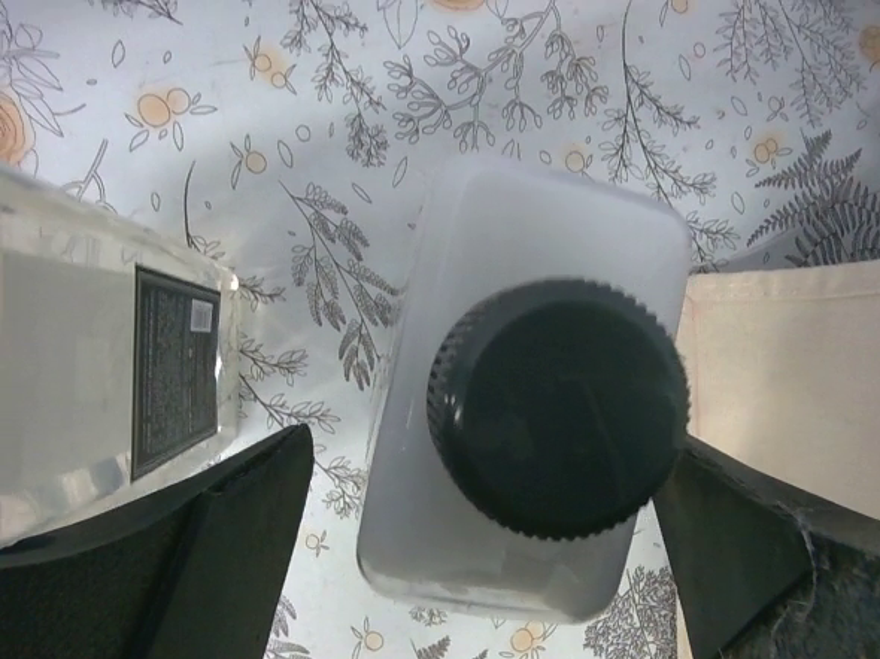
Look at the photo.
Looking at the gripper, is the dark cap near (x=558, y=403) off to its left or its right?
right
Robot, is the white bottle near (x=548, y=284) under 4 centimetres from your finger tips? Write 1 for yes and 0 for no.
0
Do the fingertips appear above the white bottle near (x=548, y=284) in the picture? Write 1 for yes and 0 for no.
0
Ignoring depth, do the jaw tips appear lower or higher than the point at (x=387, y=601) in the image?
higher
